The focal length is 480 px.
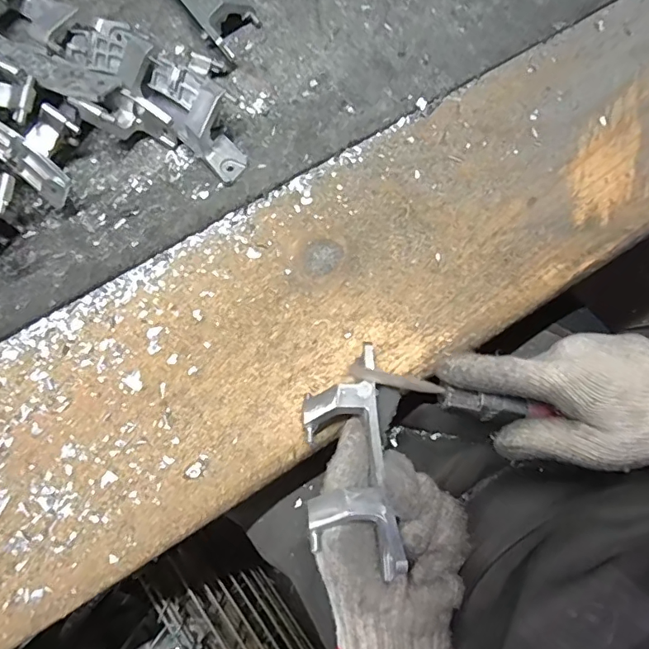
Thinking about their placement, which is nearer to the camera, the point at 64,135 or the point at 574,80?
the point at 64,135

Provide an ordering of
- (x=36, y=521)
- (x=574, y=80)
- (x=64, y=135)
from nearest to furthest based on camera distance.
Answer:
(x=36, y=521)
(x=64, y=135)
(x=574, y=80)

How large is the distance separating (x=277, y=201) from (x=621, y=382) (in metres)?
0.28

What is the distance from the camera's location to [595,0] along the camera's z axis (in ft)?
1.48

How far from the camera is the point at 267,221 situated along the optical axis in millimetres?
400

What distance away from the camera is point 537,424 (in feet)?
1.07

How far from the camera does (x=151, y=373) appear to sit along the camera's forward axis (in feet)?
1.22

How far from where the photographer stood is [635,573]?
28.5 cm

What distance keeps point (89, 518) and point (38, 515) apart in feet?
0.12

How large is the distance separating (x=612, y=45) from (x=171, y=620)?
0.74 metres

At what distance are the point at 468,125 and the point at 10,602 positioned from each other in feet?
1.67

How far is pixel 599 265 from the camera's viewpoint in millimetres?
402

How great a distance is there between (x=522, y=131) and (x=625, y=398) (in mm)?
243

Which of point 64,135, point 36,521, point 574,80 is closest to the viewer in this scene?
point 36,521

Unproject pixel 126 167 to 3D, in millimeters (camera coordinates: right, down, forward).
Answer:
(-170, -135, 416)

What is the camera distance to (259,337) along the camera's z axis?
0.38 metres

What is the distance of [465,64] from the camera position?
43.1 cm

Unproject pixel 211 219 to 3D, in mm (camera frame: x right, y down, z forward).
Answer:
(-92, -86, 395)

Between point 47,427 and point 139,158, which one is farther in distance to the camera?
point 139,158

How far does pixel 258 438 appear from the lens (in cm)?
36.2

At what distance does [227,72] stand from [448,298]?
28.3 cm

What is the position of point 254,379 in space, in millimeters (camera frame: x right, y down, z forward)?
(-54, 42, 373)

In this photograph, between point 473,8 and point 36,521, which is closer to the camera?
point 36,521
